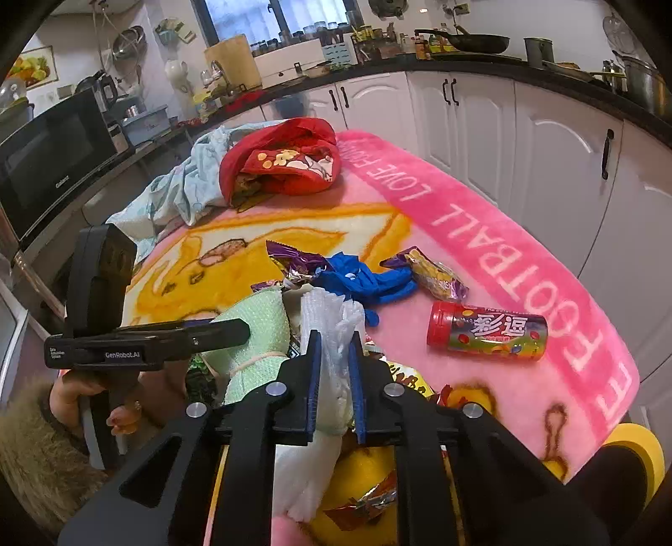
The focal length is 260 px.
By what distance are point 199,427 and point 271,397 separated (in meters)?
0.03

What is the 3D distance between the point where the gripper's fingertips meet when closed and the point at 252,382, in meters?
0.07

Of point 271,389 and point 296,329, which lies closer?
point 271,389

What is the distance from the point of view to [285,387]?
7.9cm

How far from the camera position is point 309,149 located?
357 mm

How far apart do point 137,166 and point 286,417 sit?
1713 mm

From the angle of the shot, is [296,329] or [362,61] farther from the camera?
[362,61]

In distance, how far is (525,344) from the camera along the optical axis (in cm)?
13.5

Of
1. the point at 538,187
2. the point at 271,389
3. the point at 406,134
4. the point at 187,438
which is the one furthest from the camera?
the point at 406,134

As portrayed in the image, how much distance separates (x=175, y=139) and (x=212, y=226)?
3.612ft

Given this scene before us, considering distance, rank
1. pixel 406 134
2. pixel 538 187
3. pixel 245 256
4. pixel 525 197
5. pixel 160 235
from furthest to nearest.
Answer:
1. pixel 406 134
2. pixel 525 197
3. pixel 538 187
4. pixel 160 235
5. pixel 245 256

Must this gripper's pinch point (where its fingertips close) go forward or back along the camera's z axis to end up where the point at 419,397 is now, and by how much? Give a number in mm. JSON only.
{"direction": "back", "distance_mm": 55}

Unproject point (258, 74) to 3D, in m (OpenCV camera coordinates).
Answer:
(-0.538, -1.438, 1.366)

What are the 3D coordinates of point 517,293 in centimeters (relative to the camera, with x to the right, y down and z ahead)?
(16.2, 1.6, 18.6)

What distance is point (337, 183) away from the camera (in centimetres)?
40.3

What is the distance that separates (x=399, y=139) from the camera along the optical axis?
4.471ft

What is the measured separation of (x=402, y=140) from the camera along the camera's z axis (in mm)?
1365

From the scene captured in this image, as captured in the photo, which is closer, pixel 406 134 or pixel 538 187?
pixel 538 187

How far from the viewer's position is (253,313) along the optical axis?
0.18 m

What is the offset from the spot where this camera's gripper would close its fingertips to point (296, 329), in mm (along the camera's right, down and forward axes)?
(-30, 6, 68)

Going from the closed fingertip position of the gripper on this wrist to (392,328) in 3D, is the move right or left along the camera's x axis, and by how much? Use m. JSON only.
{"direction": "right", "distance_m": 0.046}

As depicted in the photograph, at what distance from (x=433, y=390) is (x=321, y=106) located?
142.6 cm

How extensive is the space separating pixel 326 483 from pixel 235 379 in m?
0.09

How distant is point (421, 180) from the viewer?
35.1 cm

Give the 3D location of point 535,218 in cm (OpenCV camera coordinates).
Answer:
(67.8, -19.4, 65.9)

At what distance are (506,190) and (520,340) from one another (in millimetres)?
902

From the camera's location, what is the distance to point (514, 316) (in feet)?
0.48
